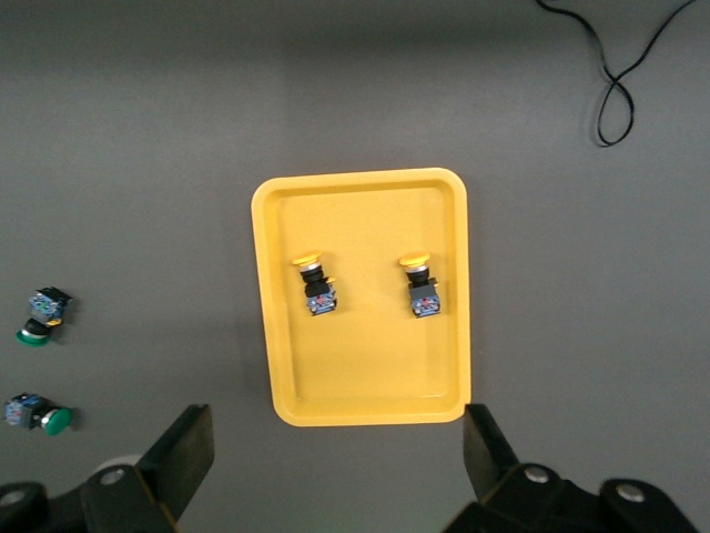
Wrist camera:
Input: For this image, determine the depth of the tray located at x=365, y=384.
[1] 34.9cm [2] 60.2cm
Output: 2
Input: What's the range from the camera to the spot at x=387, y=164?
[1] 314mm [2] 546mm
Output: 2
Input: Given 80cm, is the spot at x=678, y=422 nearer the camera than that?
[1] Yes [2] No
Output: 1
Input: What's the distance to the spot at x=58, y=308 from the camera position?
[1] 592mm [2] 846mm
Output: 1
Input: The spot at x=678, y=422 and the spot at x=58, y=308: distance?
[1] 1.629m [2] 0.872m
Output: 2
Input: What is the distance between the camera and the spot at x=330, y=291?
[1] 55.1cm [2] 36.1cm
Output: 1
